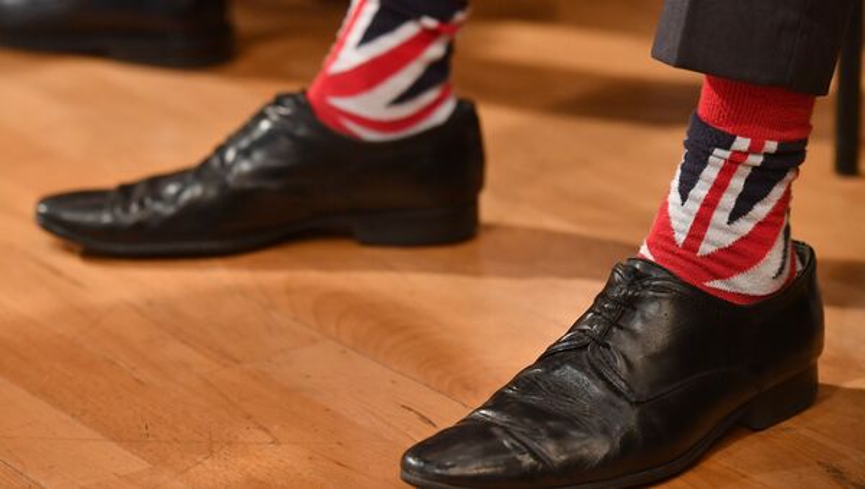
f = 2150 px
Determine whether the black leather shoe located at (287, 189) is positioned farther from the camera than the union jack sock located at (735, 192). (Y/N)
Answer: Y
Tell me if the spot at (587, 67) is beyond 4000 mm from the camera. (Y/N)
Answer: N
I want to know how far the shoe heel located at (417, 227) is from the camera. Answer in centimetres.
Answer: 142.2 cm
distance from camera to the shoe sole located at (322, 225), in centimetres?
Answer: 143.2 cm
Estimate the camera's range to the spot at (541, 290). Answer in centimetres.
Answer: 136.4 cm
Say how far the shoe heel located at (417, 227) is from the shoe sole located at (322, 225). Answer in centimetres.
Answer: 6.4 cm
